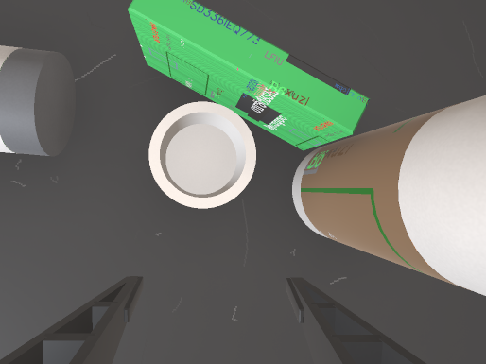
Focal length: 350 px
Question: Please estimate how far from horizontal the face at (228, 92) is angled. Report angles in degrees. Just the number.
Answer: 90

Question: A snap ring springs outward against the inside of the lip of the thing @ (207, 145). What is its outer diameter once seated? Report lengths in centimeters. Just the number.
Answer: 4.0

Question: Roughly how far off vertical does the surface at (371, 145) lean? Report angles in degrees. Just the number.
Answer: 0

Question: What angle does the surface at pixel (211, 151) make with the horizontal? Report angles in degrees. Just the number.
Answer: 0

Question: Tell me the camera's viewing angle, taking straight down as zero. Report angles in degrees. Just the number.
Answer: 9

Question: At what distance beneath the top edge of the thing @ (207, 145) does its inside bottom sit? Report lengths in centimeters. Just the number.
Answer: 2.6

